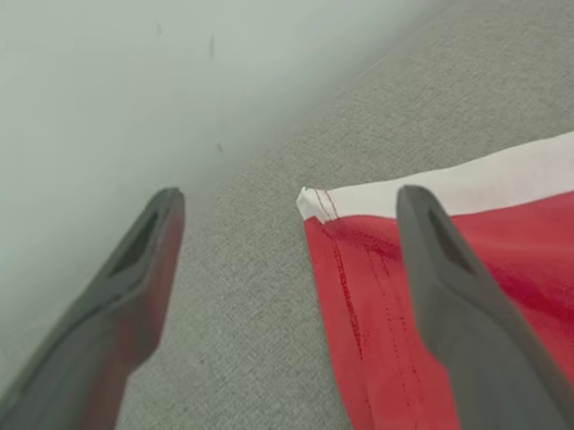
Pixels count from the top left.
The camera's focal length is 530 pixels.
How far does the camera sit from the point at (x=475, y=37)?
Roughly 39.1 cm from the viewpoint.
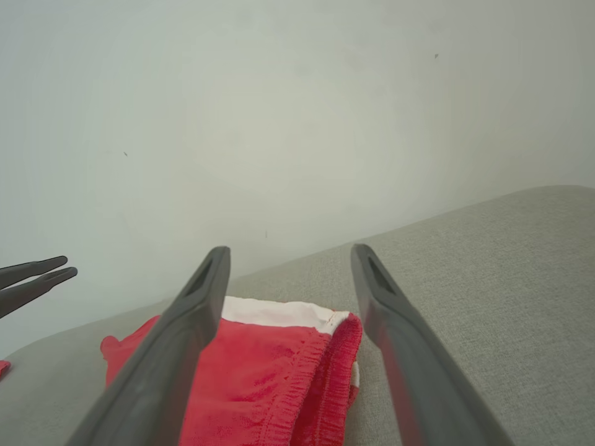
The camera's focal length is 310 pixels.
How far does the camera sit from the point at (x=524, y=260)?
Roughly 28.1 cm from the viewpoint.
